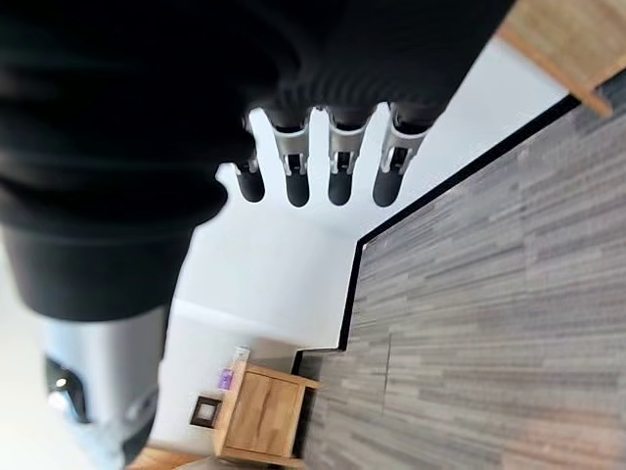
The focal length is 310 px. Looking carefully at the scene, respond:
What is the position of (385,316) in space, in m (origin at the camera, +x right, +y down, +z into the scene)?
(0.344, 0.262, 1.206)

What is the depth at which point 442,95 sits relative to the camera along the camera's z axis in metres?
0.09

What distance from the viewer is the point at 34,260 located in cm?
6.5

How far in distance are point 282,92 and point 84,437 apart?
0.391 feet

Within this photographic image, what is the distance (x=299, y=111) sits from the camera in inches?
4.37

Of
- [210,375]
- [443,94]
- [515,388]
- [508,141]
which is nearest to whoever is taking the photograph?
[443,94]

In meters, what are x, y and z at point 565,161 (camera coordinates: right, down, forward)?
(0.652, -0.215, 0.750)

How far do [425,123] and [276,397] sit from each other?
5.015 feet

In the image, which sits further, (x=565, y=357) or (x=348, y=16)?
(x=565, y=357)

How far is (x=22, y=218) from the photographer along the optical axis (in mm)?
59

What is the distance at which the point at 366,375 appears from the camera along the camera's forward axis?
119.1cm

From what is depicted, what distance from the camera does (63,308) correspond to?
7.2 cm

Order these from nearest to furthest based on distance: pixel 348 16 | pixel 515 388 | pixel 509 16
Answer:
pixel 348 16 < pixel 509 16 < pixel 515 388

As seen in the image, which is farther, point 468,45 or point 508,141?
point 508,141

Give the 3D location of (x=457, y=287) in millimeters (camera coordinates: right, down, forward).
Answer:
(477, 113, 927)

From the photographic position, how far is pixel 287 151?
15.1 centimetres

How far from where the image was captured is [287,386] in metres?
1.48

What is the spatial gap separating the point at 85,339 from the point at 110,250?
0.03 meters

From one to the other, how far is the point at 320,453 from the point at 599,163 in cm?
133.8

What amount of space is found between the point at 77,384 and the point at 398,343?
1.11 m

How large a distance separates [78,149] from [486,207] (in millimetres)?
1070

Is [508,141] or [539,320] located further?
[508,141]

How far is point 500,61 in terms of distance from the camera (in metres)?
0.70
